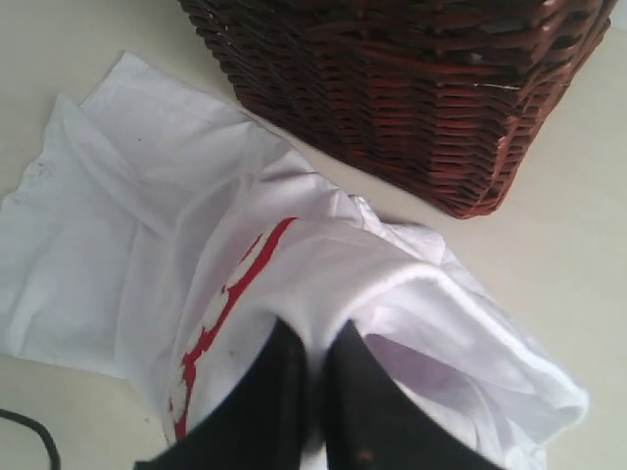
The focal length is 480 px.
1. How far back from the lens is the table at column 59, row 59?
The depth is 58.1 centimeters.
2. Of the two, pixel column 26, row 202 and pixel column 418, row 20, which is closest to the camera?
Pixel column 418, row 20 is closer.
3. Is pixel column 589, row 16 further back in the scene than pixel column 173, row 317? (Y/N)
N
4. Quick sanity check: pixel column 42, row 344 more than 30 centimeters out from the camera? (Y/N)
Y
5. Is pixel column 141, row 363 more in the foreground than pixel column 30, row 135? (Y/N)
Y
